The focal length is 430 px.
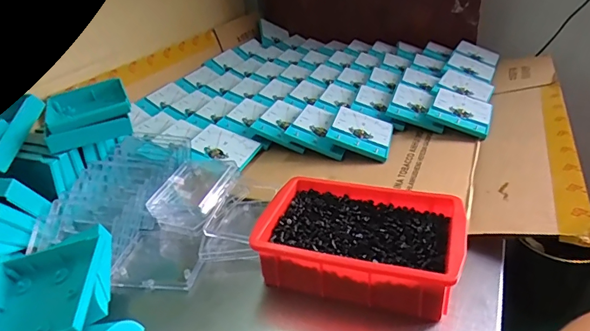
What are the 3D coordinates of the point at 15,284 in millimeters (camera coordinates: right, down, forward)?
(-278, 118, 428)

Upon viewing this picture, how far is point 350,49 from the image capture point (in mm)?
1045

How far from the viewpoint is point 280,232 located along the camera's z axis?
461 millimetres

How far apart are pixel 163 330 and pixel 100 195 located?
22.8 cm

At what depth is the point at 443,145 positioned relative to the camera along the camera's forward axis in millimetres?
671

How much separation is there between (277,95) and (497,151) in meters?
0.41

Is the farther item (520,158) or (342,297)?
(520,158)

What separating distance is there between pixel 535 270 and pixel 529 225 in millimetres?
1168

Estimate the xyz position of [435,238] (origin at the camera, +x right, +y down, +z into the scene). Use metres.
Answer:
(0.144, 0.074, 0.440)

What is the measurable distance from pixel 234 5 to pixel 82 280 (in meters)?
0.90

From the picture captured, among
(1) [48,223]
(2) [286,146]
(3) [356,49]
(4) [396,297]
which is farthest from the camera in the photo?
(3) [356,49]

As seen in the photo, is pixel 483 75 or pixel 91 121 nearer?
pixel 91 121

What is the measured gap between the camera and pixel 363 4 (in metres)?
1.21

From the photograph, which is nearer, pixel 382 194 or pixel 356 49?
pixel 382 194

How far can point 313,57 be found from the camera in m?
1.01

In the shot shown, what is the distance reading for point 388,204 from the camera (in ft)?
1.61

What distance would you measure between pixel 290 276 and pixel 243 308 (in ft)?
0.18

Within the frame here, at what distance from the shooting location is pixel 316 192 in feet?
1.69

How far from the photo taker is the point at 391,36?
1.24 m

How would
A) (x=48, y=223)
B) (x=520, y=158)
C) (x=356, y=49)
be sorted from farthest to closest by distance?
(x=356, y=49) → (x=520, y=158) → (x=48, y=223)

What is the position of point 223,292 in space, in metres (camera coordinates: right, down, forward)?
(-0.075, 0.135, 0.454)

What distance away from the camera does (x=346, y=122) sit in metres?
0.69

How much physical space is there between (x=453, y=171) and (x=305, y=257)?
28.5 cm
